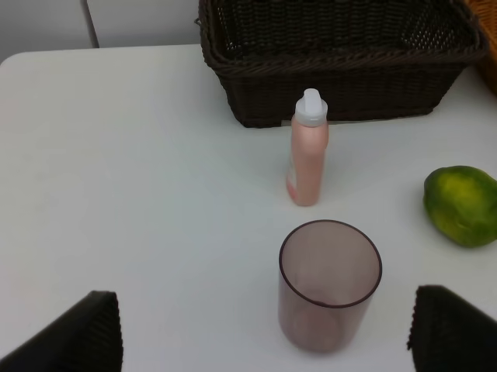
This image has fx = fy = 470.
**Question:** Which direction and how far sideways to align the fingertips with the pink bottle? Answer in centimetres.
**Answer:** Estimate: 4.7 cm to the right.

**Question:** How far past the fingertips, in the pointing direction, is the cup? Answer in centimetres.
**Answer:** 21.4 cm along the approach axis.

**Question:** How far ahead, along the approach direction, is the pink bottle from the gripper fingers? Answer in centimetres.
**Answer:** Still 29.4 cm.

**Question:** Are my finger tips less than 70 cm off from the fruit? Write 1 for yes and 0 for no.
**Answer:** 1

**Question:** Determine the lateral and vertical displacement of the end effector required to align it with the dark basket at <380, 58> in the gripper frame. Answer in centimetres.
**Answer:** The offset is 12.5 cm to the right and 1.1 cm up.

